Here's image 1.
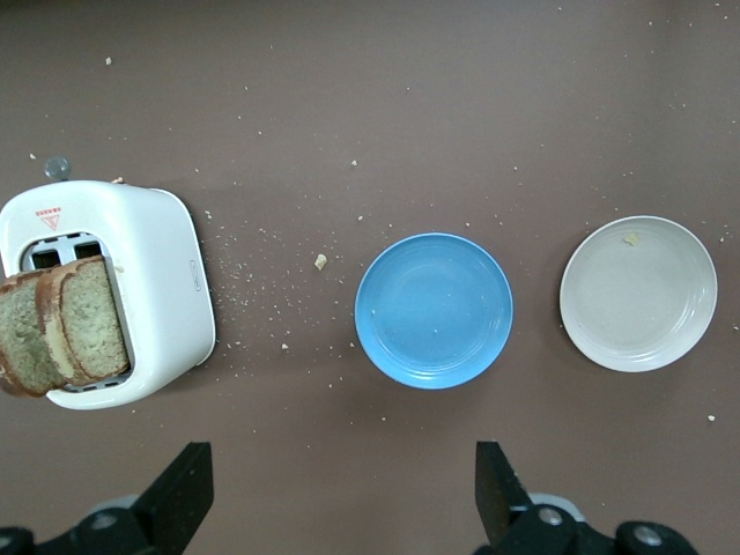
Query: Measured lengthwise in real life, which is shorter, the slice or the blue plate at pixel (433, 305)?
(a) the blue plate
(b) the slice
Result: (b)
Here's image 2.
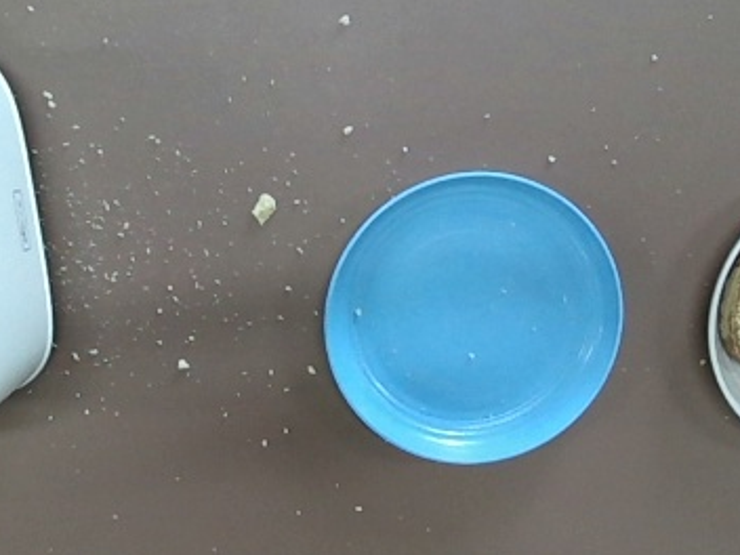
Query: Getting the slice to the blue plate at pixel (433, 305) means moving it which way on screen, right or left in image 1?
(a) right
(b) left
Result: (a)
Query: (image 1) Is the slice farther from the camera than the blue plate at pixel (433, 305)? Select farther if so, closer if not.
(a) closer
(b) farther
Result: (a)
